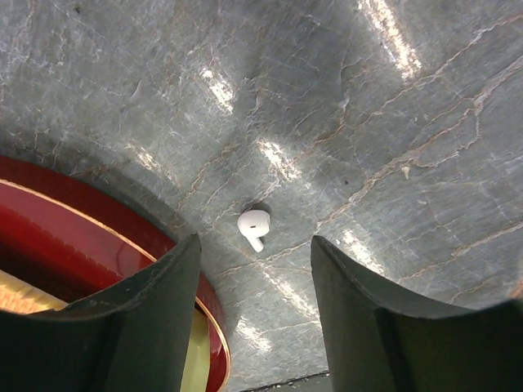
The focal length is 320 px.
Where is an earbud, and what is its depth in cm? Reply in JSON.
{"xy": [255, 220], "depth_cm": 17.3}
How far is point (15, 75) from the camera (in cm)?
15.1
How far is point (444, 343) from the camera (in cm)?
4.8
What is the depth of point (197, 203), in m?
0.183
